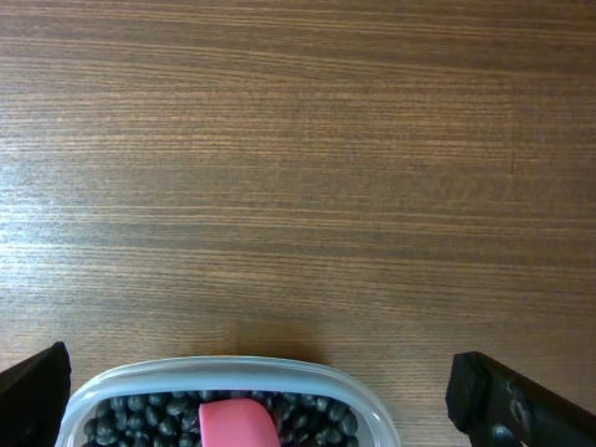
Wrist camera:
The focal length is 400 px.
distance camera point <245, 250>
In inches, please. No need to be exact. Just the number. 10
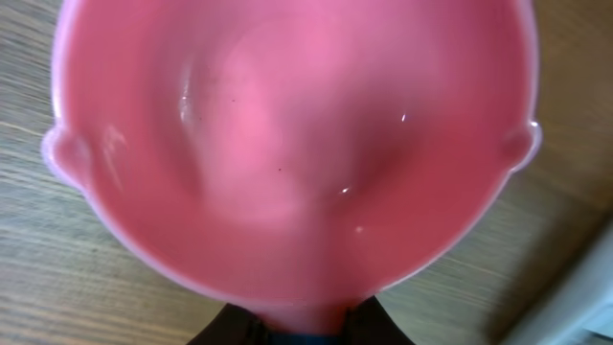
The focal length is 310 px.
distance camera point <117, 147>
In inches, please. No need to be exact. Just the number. 3
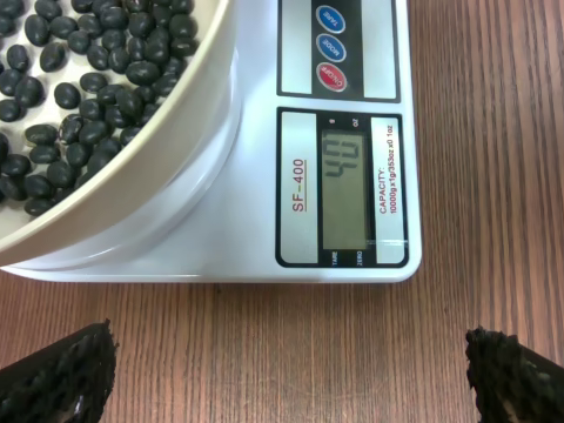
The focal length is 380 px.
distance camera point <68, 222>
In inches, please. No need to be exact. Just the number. 3
